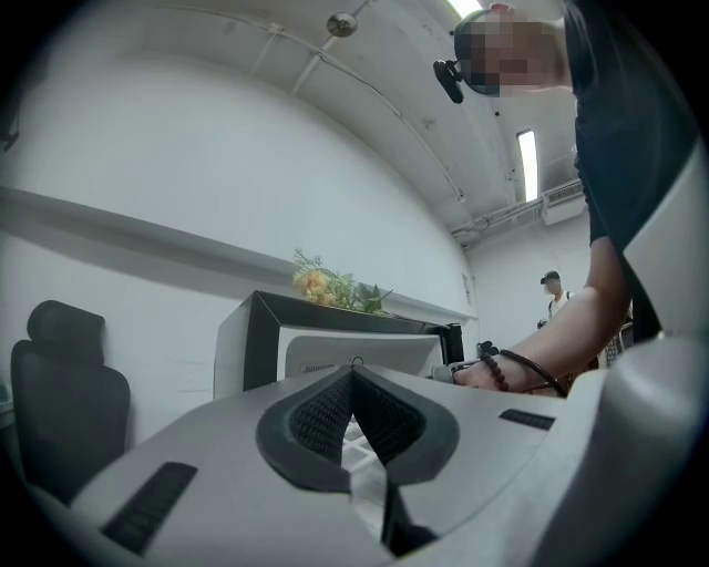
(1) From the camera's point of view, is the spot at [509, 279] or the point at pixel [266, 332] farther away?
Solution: The spot at [509, 279], it's more distant.
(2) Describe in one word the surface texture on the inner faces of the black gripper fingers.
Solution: Textured
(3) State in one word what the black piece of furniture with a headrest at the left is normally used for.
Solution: Sitting
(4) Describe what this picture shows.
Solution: A wide-angle view past a gripper with black fingers shows a person in a dark shirt reaching toward a grey and black box-shaped object with flowers on top, in a white room with an office chair and another person in the background.
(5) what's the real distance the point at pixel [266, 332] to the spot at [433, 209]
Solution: Approximately 2.71 m.
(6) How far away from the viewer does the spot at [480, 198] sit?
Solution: Estimated at 2.04 m.
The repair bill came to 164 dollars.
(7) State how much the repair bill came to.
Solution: The repair bill came to 164 dollars.
